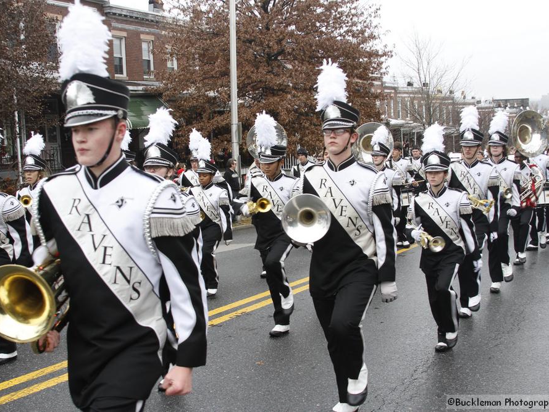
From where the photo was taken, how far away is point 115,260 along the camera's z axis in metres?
2.66

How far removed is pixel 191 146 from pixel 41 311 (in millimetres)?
7217

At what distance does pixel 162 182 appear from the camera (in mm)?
2803

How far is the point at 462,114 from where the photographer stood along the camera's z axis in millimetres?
9010

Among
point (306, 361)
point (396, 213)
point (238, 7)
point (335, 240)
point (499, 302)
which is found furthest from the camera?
point (238, 7)

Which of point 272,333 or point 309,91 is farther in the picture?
point 309,91

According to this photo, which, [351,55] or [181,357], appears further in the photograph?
[351,55]

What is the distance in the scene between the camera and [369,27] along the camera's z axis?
23806mm

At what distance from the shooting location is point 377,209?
439cm

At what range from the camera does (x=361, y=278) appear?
436 centimetres

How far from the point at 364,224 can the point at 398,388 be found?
155cm

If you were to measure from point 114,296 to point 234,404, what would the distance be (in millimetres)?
2374

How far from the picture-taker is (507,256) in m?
8.80

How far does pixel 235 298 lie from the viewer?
8259 mm

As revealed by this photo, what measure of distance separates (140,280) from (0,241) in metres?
4.10

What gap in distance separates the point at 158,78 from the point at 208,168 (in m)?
16.5

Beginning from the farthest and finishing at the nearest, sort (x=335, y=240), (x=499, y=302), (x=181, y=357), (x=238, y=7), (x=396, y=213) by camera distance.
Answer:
(x=238, y=7) > (x=396, y=213) > (x=499, y=302) > (x=335, y=240) > (x=181, y=357)

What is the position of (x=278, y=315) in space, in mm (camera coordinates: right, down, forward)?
(49, 1265, 6552)

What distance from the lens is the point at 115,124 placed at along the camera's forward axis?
277 cm

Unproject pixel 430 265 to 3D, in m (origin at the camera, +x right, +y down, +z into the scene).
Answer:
(1.70, 0.66, 6.26)

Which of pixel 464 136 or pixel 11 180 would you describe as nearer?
pixel 464 136

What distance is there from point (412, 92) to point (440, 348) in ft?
103

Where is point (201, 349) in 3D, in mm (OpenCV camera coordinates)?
(-340, 662, 2628)
